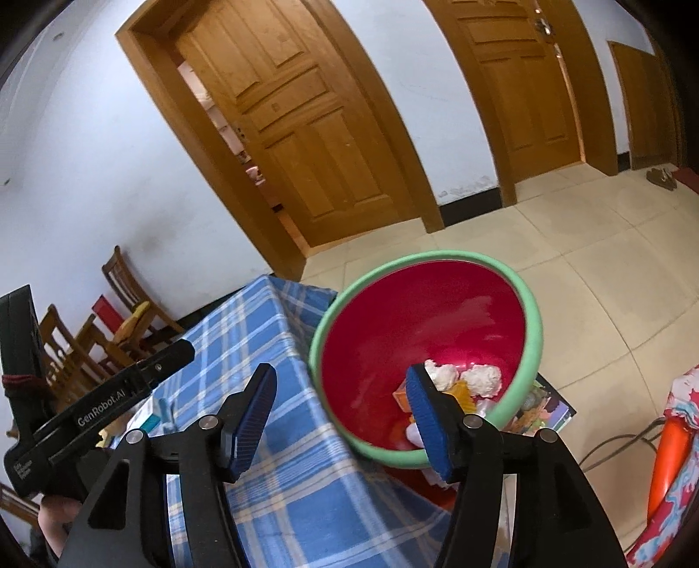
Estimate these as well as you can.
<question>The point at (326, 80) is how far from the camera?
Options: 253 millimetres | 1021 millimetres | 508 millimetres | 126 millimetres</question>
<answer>1021 millimetres</answer>
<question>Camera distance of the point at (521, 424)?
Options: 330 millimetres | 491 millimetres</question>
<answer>330 millimetres</answer>
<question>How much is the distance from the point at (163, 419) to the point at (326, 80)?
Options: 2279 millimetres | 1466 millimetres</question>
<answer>1466 millimetres</answer>
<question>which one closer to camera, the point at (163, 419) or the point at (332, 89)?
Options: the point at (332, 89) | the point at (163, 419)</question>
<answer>the point at (163, 419)</answer>
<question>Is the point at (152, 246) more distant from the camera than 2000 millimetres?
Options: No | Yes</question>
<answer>No</answer>
